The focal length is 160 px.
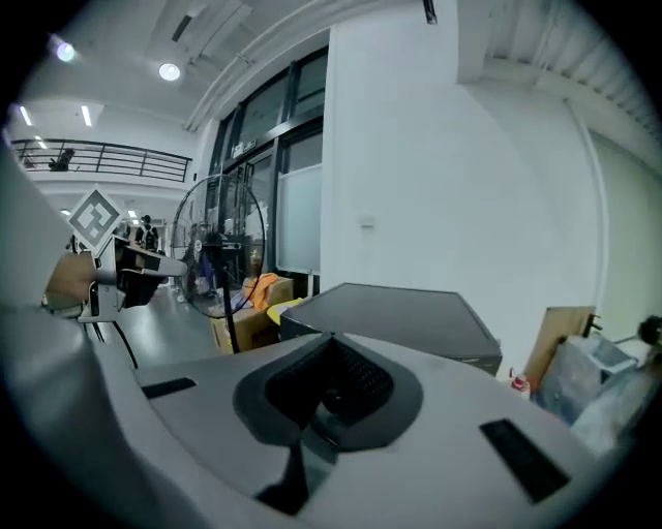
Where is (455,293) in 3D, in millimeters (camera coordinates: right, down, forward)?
(558, 157, 606)

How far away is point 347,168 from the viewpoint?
1.097 m

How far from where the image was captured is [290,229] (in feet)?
6.111

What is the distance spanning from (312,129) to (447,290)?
2215 millimetres

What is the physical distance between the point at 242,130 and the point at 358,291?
4072 millimetres

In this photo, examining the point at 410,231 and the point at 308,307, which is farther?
the point at 410,231

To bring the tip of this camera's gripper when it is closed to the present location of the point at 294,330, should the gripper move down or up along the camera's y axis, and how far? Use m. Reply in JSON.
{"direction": "down", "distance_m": 0.152}

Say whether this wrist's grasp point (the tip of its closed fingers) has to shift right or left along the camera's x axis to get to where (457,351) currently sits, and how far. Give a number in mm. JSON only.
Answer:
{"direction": "right", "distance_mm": 261}

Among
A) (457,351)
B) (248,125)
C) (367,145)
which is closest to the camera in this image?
(457,351)

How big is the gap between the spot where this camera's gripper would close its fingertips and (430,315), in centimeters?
46.0

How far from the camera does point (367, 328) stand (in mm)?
385

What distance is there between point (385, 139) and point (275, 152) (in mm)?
1540

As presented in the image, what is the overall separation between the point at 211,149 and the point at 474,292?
555.5cm

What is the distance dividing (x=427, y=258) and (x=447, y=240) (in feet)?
0.548

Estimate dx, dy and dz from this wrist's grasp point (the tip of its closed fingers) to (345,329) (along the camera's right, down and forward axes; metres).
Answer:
(0.038, 0.125, 0.276)

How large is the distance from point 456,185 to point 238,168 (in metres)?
3.073

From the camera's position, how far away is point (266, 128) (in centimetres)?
210.2

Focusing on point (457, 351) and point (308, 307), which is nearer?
point (457, 351)

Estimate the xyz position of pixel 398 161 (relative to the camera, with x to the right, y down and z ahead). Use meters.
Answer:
(0.438, -0.667, 0.916)

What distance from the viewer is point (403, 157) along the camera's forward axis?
0.897 metres

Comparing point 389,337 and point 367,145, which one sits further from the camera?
point 367,145

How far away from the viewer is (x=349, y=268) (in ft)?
3.790

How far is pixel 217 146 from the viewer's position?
3012mm

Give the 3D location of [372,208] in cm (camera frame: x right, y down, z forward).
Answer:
(26.8, -35.8, 103.6)

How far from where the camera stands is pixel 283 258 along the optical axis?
1.954 metres

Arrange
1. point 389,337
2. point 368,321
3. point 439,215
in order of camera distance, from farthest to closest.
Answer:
point 439,215 → point 368,321 → point 389,337

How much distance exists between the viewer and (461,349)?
0.812ft
